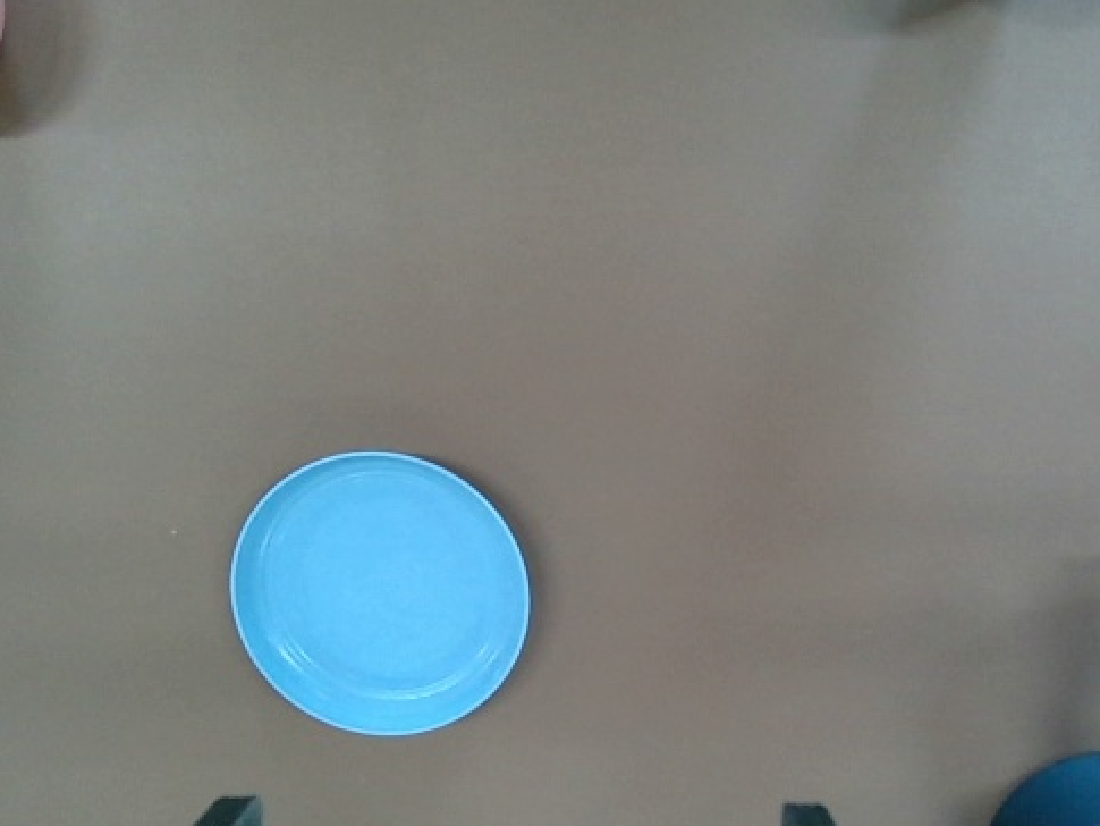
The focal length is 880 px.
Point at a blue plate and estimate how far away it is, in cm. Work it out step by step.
Pixel: (379, 575)
Opposite edges: (232, 593), (527, 593)
Size in pixels = 527 - 232 = 295 px
Actual size ~ 19.7 cm
Depth = focal length * actual size / size in pixels = 880 * 19.7 / 295 = 58.8 cm
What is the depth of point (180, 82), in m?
0.536
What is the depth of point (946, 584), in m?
0.605
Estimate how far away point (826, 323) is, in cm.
56.6
